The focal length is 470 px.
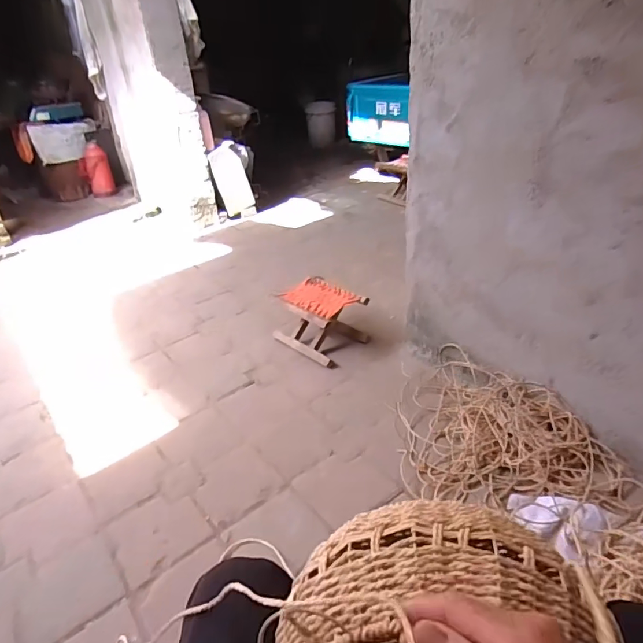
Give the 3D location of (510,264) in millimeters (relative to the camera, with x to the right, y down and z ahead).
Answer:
(475, -143, 1167)

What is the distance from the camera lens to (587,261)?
1028 millimetres

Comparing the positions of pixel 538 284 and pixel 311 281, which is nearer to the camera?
pixel 538 284

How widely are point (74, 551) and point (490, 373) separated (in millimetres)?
1150

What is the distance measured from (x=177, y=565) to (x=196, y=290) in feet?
4.47

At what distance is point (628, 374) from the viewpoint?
106.1 cm

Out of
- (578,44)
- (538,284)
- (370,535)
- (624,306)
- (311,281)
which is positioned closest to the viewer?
(370,535)

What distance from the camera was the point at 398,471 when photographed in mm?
1190

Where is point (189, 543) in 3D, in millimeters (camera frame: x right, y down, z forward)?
(-300, 505, 1060)

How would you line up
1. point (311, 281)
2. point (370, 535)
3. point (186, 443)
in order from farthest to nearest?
point (311, 281) → point (186, 443) → point (370, 535)

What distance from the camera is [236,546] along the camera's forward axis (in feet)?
3.38

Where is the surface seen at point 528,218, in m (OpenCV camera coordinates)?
(0.484, -0.240, 1.089)

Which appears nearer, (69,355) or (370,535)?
(370,535)

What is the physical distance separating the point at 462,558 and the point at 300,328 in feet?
4.42

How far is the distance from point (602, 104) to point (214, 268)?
1874mm

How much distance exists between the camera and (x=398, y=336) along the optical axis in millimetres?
1722

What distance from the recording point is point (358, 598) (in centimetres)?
37.5

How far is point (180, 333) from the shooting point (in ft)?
6.08

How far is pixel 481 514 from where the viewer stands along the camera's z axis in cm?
41.6

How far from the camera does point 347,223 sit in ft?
9.22

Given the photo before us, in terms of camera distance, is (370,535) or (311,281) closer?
(370,535)

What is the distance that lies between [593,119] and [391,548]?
922mm

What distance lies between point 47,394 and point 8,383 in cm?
19.7
